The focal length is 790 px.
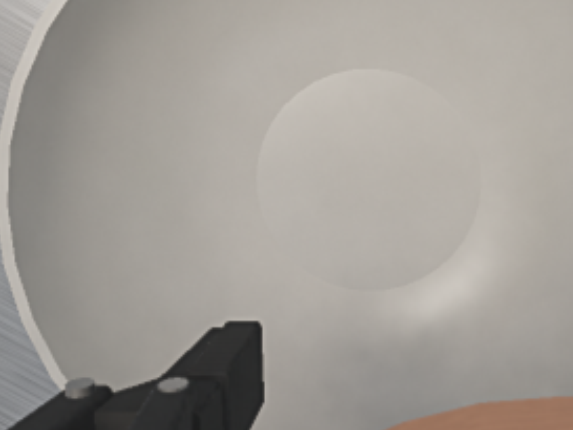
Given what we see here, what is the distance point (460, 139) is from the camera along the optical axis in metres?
0.245

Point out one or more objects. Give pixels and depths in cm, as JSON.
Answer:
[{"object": "bowl", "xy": [355, 149], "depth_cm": 25.1}]

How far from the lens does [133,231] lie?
9.73 inches

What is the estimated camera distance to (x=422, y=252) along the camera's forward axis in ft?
0.832

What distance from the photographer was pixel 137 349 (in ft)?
0.791

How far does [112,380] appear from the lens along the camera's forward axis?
0.231m

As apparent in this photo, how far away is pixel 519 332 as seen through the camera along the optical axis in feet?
0.783

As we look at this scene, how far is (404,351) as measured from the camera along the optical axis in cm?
25.4
